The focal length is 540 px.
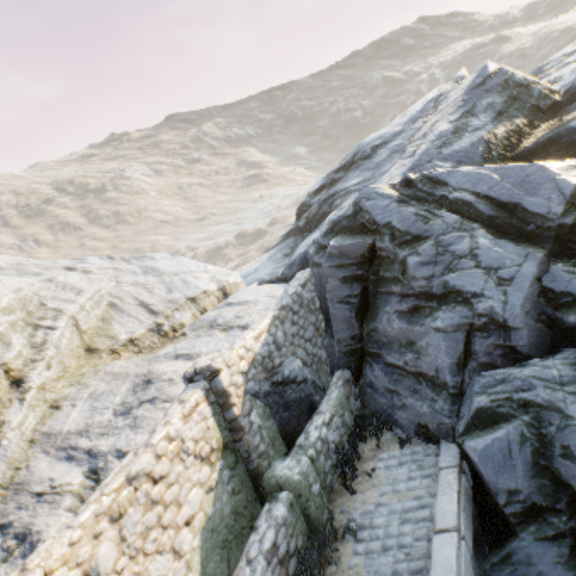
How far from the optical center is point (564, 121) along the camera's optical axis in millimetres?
15727

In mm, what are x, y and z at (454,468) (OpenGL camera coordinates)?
(2840, -2968, -9402)

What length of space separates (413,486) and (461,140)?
387 inches

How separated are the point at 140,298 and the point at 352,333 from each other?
26.2ft

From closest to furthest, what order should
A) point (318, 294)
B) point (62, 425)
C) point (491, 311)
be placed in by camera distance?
point (491, 311) < point (62, 425) < point (318, 294)

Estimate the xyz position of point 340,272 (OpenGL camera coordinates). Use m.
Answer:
(1.25, 0.41, -12.55)

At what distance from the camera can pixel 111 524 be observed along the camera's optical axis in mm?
7160

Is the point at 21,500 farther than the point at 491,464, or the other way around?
the point at 21,500

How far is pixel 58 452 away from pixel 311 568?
17.3 feet

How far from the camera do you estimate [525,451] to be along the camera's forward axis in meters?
8.59

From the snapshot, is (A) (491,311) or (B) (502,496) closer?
(B) (502,496)

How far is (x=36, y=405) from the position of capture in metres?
12.5

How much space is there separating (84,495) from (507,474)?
671cm

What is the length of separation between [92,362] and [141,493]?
790 centimetres

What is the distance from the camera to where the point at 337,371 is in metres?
13.3

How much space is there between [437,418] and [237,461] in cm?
363

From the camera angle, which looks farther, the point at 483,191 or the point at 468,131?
the point at 468,131

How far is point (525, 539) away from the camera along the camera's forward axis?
8584 millimetres

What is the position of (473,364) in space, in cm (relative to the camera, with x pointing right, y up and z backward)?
(336, -133, -977)

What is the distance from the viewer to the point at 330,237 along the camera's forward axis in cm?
1429

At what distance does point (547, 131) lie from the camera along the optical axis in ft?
51.5

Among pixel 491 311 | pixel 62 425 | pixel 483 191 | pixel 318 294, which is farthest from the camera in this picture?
pixel 318 294

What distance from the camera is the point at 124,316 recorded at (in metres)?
16.9
